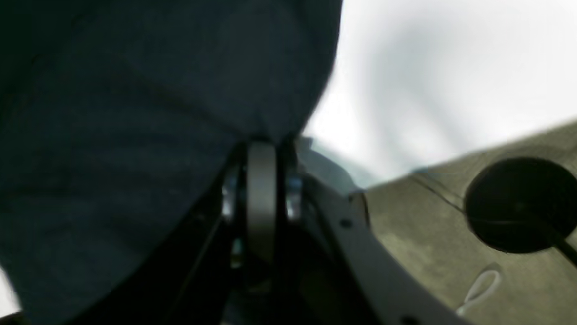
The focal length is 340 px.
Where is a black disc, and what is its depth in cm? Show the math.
Pixel: (524, 184)
Edges: (524, 157), (524, 252)
Span in the image = 252 − 157 = 95 px
Physical span ≈ 21.4 cm
Distance = focal length × physical span ÷ span in the image = 340 × 21.4 ÷ 95 = 76.6 cm
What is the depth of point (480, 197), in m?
0.752
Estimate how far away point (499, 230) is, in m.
0.759
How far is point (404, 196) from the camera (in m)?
0.819
